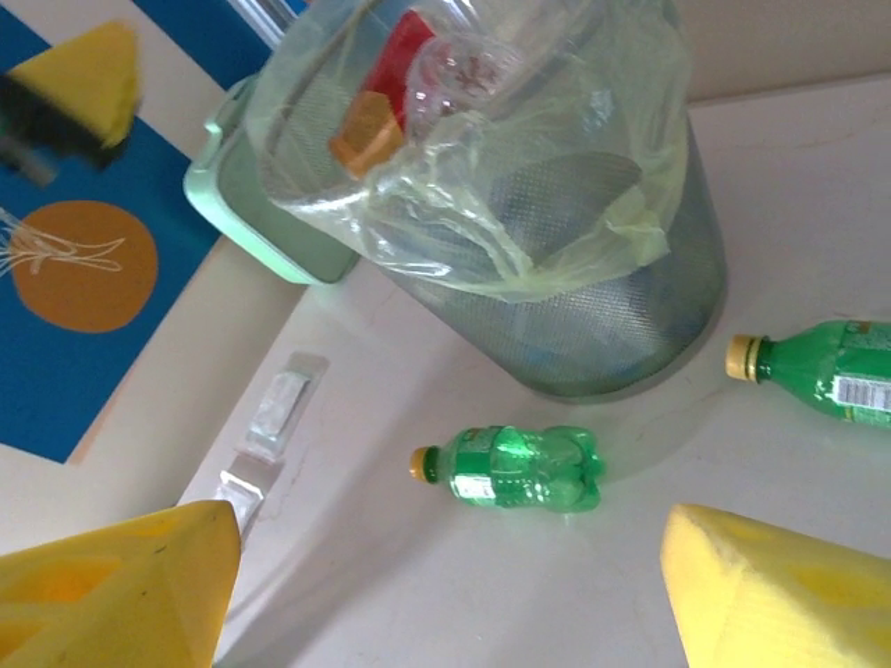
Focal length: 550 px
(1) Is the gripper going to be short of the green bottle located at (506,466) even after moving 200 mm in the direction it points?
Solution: Yes
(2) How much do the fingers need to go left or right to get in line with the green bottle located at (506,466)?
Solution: Right 43 mm
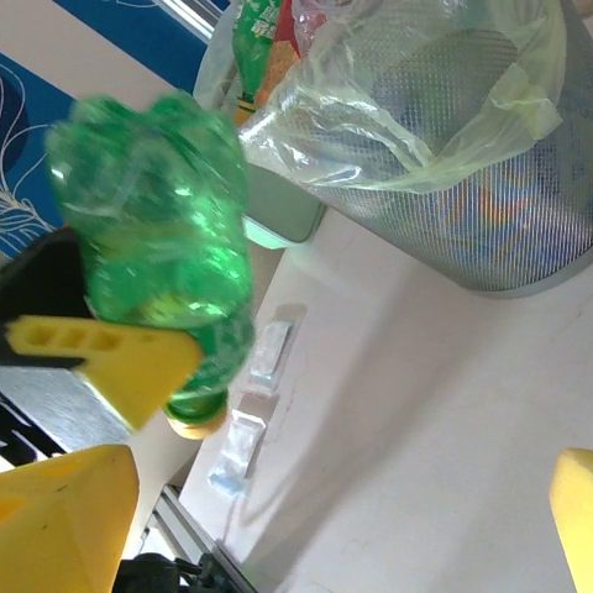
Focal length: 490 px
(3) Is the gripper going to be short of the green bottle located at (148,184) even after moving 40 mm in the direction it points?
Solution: Yes
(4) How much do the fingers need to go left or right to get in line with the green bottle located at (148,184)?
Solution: Left 61 mm
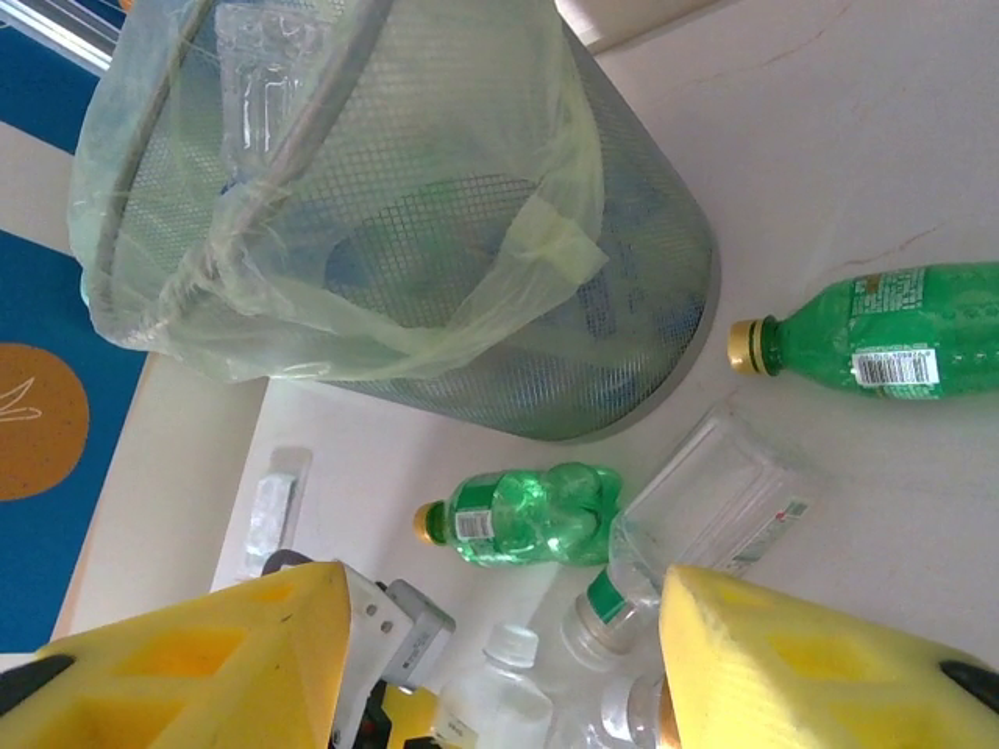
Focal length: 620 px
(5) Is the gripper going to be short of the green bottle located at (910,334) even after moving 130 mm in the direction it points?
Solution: Yes
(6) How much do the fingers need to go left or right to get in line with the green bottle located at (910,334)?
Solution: Right 172 mm
